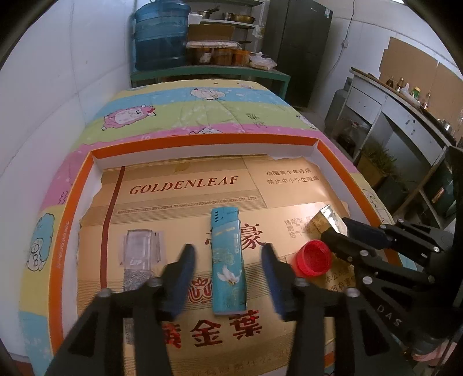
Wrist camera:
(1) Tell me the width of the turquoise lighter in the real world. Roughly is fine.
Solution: 2cm
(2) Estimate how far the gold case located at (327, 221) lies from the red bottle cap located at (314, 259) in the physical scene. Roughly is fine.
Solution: 4cm
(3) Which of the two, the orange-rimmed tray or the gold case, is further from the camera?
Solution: the orange-rimmed tray
